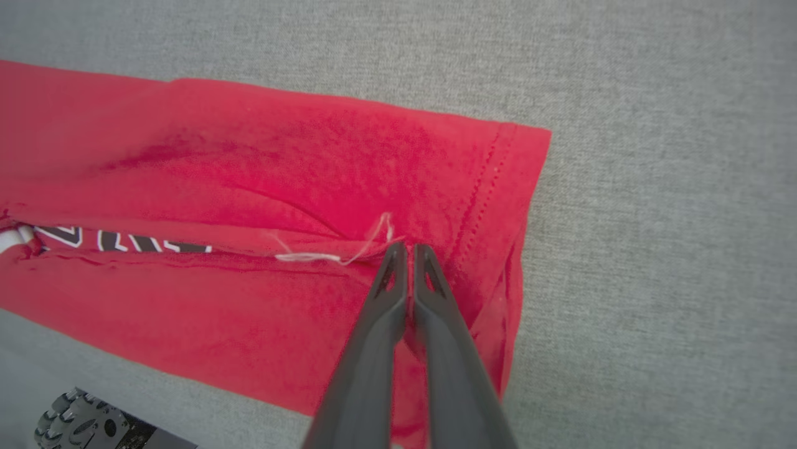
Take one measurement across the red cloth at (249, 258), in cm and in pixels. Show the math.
Physical size ~ 14.1 cm
Opposite edges: (229, 390), (276, 90)
Size in pixels = sqrt((276 - 229)**2 + (390 - 90)**2) = 304 px
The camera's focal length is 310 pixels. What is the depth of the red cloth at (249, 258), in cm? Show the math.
Depth = focal length * physical size / size in pixels = 310 * 14.1 / 304 = 14.4 cm
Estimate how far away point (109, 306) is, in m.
0.157
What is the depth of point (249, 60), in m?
0.151
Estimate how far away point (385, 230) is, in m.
0.125
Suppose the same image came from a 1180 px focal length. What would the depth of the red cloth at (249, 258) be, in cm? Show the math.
Depth = focal length * physical size / size in pixels = 1180 * 14.1 / 304 = 54.7 cm
